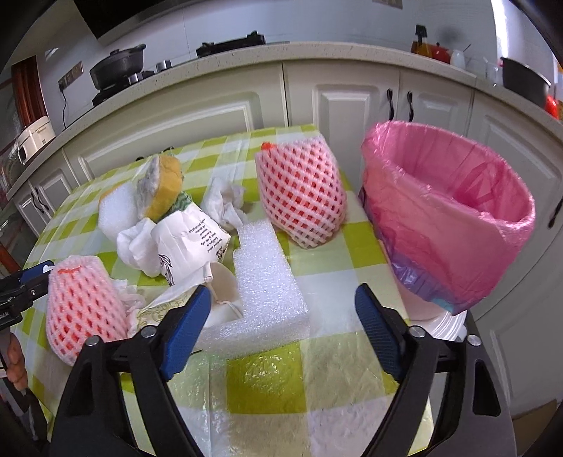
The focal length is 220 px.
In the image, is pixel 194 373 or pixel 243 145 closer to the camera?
pixel 194 373

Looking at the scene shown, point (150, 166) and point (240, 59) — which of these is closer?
point (150, 166)

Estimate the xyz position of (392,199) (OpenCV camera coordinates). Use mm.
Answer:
(99, -30, 179)

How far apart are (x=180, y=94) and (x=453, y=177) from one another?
1.938ft

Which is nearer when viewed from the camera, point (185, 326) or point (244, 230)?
point (185, 326)

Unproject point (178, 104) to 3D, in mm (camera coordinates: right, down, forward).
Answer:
(-251, -308, 413)

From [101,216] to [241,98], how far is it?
40.0 centimetres

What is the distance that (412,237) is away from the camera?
0.571 feet

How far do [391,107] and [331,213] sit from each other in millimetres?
460

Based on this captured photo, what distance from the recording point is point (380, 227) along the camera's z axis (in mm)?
207

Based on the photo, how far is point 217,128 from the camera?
0.47 metres

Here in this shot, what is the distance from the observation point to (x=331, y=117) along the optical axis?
47.7 cm

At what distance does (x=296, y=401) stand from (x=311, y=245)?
0.457ft

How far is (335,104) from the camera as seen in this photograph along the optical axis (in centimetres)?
45.2

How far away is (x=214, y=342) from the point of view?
10.8 centimetres

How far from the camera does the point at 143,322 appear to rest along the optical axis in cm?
12.4

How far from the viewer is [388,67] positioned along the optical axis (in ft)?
1.20

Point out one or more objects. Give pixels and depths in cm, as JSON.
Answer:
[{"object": "white foam strip", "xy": [262, 277], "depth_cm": 13.2}, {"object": "pink-lined bin", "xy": [454, 214], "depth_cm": 12.7}]
